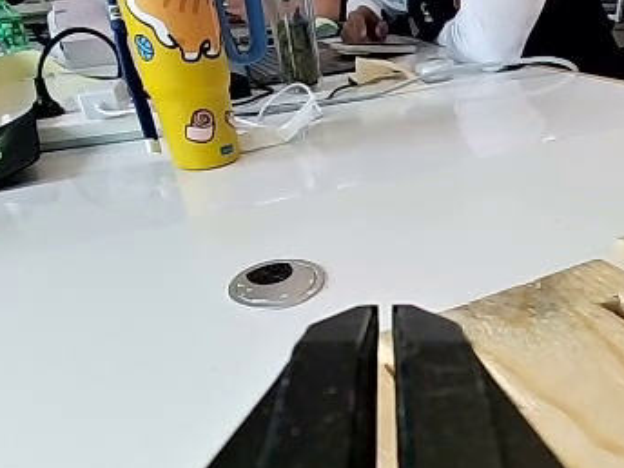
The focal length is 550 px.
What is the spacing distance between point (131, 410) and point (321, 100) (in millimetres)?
601

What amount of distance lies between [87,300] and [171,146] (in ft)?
0.844

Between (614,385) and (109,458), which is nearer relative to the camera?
(614,385)

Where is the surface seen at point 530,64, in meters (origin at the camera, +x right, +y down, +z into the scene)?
(0.341, -0.264, 0.848)

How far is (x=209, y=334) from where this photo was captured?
0.304 meters

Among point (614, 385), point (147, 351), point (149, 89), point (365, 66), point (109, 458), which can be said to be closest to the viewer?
point (614, 385)

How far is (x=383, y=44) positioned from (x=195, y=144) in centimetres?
65.9

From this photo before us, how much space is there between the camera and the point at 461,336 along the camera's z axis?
8.0 centimetres

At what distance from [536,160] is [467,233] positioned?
0.521 feet

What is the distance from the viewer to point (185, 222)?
0.455m

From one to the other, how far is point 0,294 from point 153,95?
25.3 cm

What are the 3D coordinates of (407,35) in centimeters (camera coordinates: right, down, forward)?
(21.9, -44.7, 127.1)

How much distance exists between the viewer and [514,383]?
0.200m

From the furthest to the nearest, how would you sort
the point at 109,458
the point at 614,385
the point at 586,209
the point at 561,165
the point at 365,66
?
the point at 365,66
the point at 561,165
the point at 586,209
the point at 109,458
the point at 614,385

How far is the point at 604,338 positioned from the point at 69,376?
256 mm

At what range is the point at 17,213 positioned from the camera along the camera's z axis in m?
0.523

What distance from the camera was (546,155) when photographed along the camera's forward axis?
0.488 m

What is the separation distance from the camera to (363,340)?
82 millimetres

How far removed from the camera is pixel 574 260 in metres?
0.321

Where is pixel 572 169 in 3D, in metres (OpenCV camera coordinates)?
(0.222, -0.056, 0.453)

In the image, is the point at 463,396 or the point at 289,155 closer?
the point at 463,396

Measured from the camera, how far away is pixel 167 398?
26.1 cm

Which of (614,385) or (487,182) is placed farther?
(487,182)
